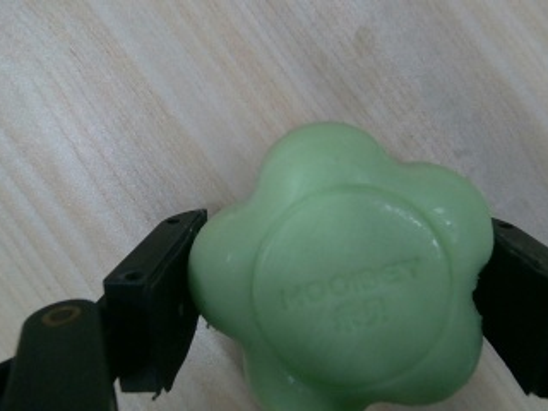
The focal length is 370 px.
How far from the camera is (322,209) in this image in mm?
65

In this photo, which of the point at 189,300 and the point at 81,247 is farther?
the point at 81,247

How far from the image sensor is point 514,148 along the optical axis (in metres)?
0.102

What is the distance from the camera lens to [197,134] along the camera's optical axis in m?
0.105

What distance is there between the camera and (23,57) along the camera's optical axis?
0.343 feet

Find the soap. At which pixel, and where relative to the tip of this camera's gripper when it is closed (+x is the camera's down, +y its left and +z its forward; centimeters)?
(345, 271), offset (0.5, 0.3, -4.6)

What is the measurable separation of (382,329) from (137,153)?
0.259ft

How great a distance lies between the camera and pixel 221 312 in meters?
0.072

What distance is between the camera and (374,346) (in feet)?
0.217

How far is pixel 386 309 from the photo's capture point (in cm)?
6.6

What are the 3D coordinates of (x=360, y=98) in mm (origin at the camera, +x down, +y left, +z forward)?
(-30, -24, 103)

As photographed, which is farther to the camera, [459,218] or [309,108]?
[309,108]

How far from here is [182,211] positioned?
10.6 centimetres

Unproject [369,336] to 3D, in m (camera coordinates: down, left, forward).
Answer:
(0.024, -0.017, 0.066)

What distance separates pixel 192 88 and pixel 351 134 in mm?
53

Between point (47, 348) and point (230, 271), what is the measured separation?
30 mm

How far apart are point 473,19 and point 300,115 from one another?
0.056 meters
